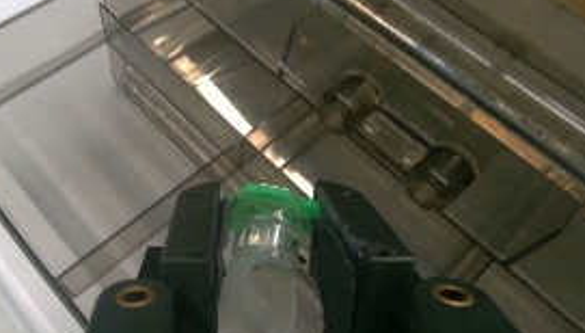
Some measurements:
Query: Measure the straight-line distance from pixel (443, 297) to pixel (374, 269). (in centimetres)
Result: roughly 1.0 centimetres
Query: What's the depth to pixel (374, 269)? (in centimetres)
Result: roughly 7.1 centimetres
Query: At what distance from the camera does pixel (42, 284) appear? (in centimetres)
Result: roughly 15.1 centimetres
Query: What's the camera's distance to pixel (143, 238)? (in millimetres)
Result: roughly 168 millimetres
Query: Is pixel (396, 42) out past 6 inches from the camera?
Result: no
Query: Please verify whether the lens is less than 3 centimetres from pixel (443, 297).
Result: no
